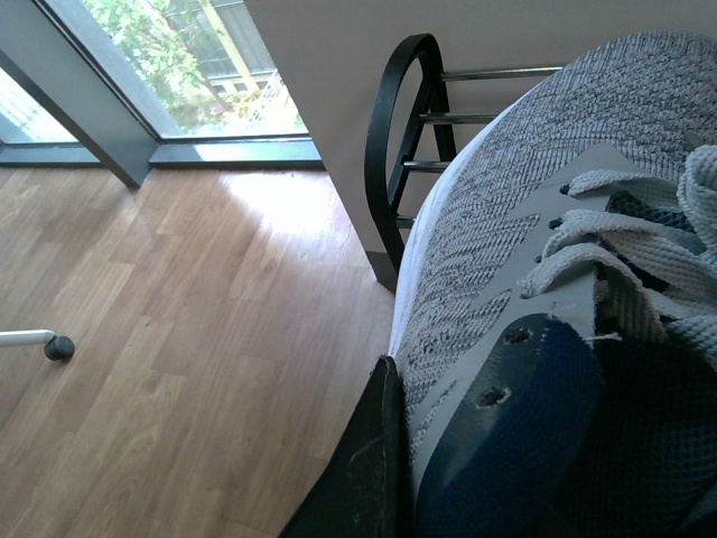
Query: Okay, the spot at 189,207 versus the spot at 610,332: which one's closer to the camera? Use a full sentence.
Result: Comparing the spot at 189,207 and the spot at 610,332, the smaller distance from the camera belongs to the spot at 610,332.
Query: The spot at 45,331 closer than the spot at 547,165? True or false?
Result: False.
Query: What is the depth value of the spot at 37,418 in inches? A rough figure will do. Use a full sentence.
Result: In this image, the depth of the spot at 37,418 is roughly 40 inches.
Query: Estimate the distance between the camera and the spot at 612,101. Give it in inches. A rough figure will do. Use a full sentence.
Result: Seen from the camera, the spot at 612,101 lies at a depth of 5 inches.
Query: If I'm looking through this camera, how far away is the spot at 40,295 in inches? A rough figure will do. Use a full sentence.
Result: The spot at 40,295 has a depth from the camera of 49 inches.
